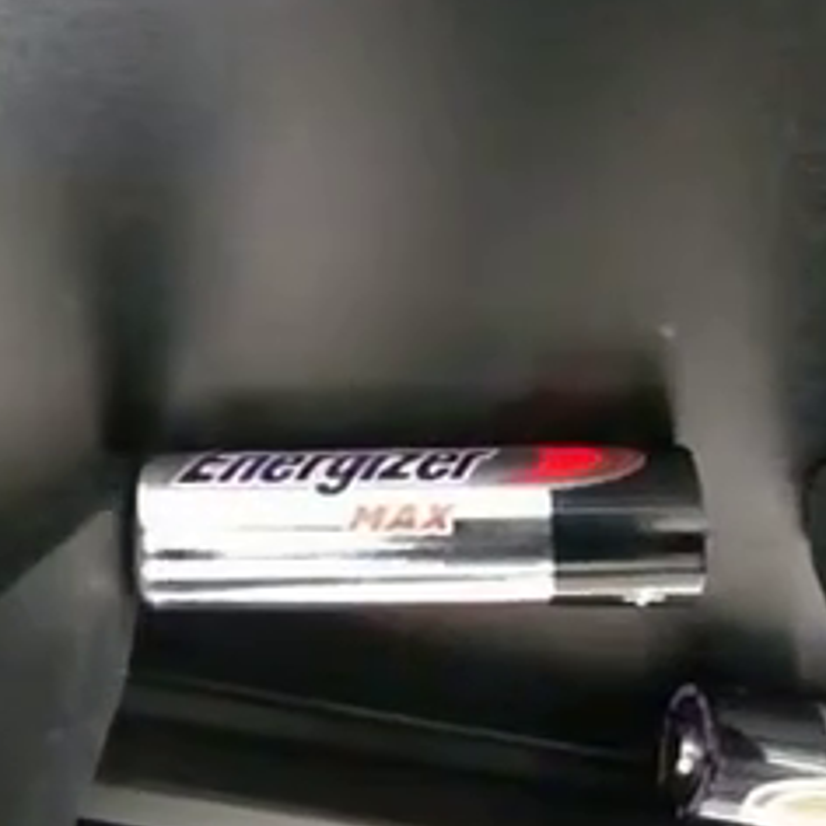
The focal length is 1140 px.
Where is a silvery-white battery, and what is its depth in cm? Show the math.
Location: (470, 523)
Endpoints: (137, 529), (701, 523)
Apparent span = √((701 - 137)² + (529 - 523)²) = 564 px
Physical span ≈ 5.0 cm
Depth = focal length × physical span / apparent span = 1140 × 5.0 / 564 = 10.1 cm
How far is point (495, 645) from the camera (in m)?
0.12
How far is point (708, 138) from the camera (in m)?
0.09
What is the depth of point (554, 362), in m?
0.10
